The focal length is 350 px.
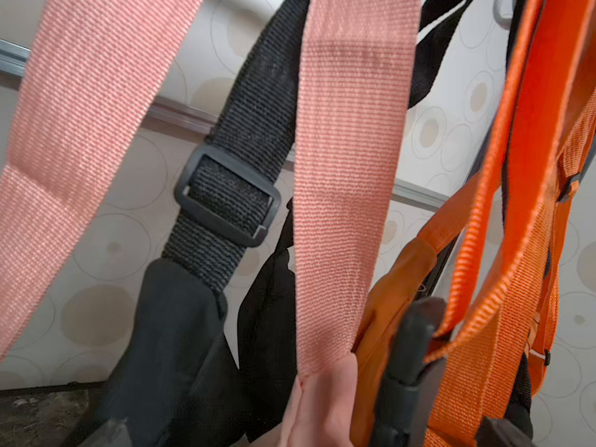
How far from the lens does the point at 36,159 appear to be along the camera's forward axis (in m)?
0.098

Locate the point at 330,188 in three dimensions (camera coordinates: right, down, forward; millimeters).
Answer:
(11, -11, 118)

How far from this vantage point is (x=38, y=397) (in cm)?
49.6

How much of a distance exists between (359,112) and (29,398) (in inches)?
24.01

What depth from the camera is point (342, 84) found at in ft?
0.369

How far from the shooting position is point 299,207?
11.7cm

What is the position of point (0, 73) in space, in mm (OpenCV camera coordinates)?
(-327, -154, 396)

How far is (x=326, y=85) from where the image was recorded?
4.43 inches

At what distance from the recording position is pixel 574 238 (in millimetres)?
713

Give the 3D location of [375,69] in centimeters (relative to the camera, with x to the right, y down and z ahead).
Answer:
(2.4, -4.5, 11.1)

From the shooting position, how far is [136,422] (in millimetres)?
119

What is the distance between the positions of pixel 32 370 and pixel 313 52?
2.094 feet

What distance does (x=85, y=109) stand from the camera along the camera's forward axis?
9.5 cm

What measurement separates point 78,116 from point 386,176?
94 mm

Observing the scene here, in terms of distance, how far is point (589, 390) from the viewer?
0.653 metres
